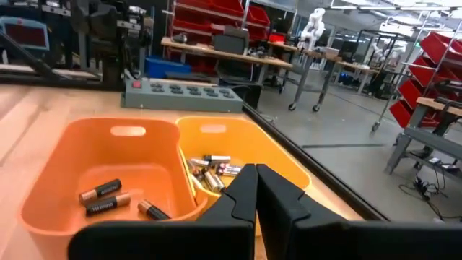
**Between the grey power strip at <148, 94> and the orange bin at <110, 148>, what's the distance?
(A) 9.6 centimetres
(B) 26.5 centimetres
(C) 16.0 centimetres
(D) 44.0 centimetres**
B

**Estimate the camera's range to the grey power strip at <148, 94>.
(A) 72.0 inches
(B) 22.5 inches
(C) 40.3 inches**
B

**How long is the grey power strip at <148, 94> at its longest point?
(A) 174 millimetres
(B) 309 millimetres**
B

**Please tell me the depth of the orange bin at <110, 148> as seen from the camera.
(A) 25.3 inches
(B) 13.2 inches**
B

